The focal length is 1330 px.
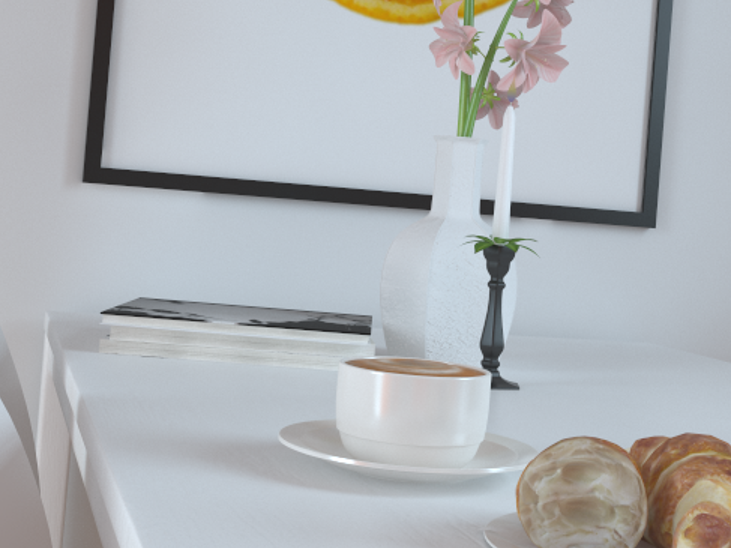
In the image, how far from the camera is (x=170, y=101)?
170cm

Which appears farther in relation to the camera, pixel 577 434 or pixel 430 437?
pixel 577 434

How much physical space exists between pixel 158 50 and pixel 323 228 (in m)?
0.32

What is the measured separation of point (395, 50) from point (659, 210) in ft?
1.50

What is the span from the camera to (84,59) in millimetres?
1674

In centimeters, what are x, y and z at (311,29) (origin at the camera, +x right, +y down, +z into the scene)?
(-7, -32, 174)

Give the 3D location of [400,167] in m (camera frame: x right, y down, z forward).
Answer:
(0.05, -0.14, 1.79)

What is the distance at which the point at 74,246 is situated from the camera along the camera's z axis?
169 cm

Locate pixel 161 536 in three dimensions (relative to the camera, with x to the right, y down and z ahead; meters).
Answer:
(-0.09, 0.12, 0.62)

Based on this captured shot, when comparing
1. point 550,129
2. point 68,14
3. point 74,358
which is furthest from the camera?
point 550,129

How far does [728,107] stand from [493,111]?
0.64 metres

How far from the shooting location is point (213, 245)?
1736 millimetres

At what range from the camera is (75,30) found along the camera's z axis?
5.48 feet

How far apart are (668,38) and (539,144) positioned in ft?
0.82

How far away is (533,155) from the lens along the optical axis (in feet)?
6.03

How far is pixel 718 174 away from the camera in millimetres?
1927

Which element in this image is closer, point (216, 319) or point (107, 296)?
point (216, 319)

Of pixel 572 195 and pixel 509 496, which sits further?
pixel 572 195

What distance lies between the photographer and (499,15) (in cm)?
181

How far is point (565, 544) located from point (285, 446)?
0.28m

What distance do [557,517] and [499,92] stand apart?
0.85 meters

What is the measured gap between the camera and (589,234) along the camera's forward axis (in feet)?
6.16

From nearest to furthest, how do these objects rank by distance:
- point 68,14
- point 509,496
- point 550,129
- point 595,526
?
point 595,526 → point 509,496 → point 68,14 → point 550,129
